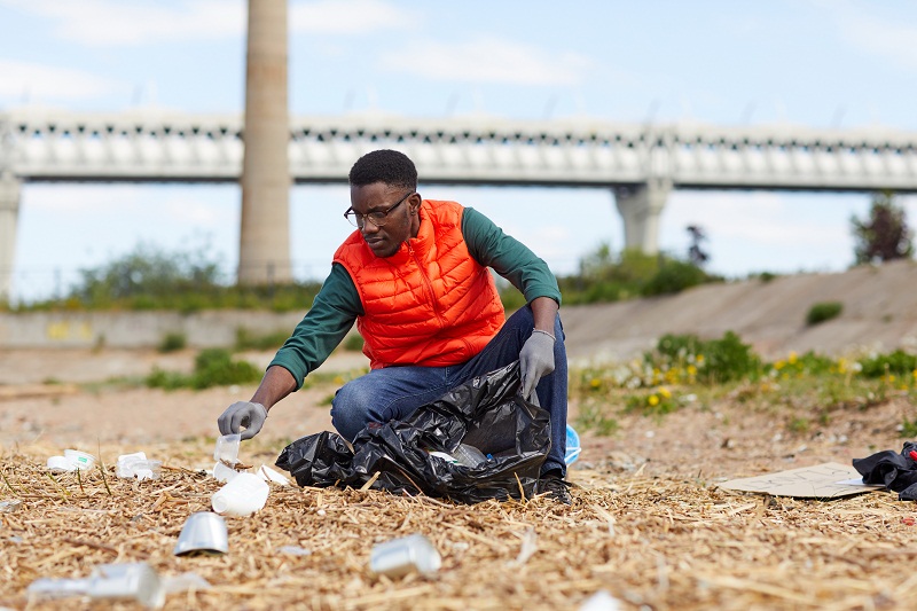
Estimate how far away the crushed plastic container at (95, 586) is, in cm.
248.2
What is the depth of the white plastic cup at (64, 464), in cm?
462.5
